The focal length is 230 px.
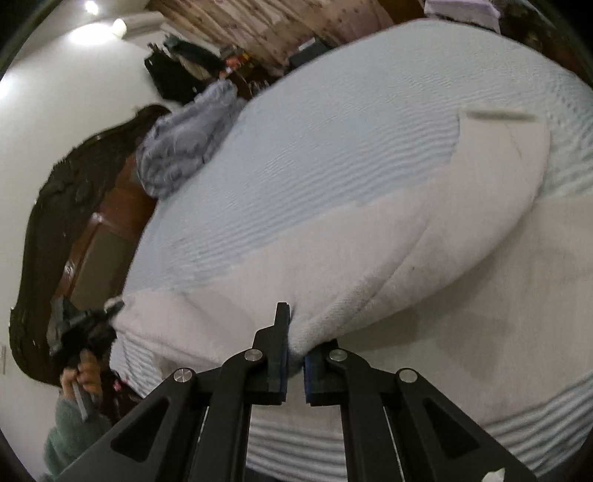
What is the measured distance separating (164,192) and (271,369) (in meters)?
1.266

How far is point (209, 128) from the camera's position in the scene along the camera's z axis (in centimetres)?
92.9

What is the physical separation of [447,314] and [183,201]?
0.908 meters

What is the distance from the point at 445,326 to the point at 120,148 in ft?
6.076

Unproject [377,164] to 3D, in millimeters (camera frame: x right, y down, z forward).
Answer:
(115, -121, 288)

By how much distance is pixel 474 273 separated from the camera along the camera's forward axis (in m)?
0.158

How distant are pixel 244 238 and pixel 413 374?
36.5 centimetres

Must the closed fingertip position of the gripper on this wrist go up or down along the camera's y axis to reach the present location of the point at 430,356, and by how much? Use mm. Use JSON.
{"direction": "down", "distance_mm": 52}

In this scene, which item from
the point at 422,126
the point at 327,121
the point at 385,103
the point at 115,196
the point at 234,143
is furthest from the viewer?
the point at 115,196

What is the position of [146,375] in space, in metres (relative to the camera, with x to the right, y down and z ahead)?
(-0.367, 0.308, 0.416)

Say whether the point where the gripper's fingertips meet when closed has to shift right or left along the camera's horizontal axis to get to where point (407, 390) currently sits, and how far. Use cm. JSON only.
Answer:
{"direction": "right", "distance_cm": 3.6}

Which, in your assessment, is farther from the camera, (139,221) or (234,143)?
(139,221)

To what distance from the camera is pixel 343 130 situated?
38.4cm

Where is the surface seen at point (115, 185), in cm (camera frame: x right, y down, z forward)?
(-110.9, -41.1, 104.4)

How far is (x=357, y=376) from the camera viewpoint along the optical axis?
0.068 meters

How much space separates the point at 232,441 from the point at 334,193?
1.020ft

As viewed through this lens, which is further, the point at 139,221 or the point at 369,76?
the point at 139,221

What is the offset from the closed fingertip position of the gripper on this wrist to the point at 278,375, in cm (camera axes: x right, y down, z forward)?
(-0.7, 0.7, -5.6)

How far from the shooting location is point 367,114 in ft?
1.192

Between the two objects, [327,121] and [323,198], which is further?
[327,121]

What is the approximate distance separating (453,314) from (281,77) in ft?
11.602

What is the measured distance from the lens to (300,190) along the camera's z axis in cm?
36.8

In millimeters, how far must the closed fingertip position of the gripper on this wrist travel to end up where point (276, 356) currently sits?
48

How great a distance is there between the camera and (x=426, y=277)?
151 millimetres

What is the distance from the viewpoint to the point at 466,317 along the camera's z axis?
147 millimetres

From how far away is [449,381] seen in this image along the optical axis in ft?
0.431

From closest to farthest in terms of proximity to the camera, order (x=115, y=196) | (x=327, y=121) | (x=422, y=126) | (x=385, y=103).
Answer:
(x=422, y=126) → (x=385, y=103) → (x=327, y=121) → (x=115, y=196)
